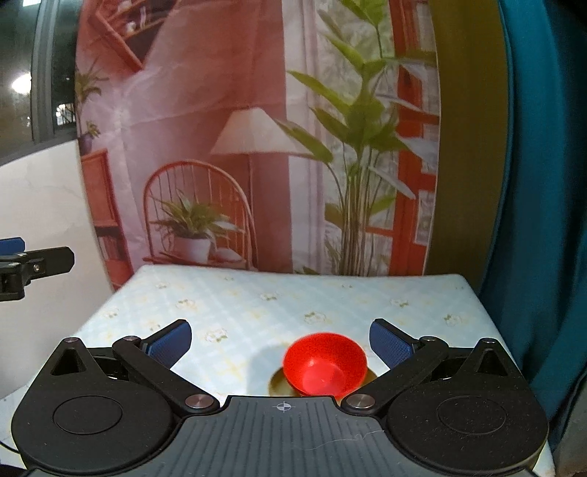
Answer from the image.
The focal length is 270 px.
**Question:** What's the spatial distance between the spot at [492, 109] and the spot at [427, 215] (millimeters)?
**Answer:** 380 millimeters or so.

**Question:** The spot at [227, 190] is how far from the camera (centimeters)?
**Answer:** Around 75.9 centimeters.

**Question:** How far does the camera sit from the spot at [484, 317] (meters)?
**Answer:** Estimated at 0.495 meters.

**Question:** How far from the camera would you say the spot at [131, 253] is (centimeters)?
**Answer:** Roughly 96.6 centimeters from the viewpoint.

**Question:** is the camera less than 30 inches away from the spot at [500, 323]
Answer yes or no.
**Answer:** yes

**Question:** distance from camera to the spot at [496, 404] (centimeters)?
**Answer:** Around 4.4 centimeters.

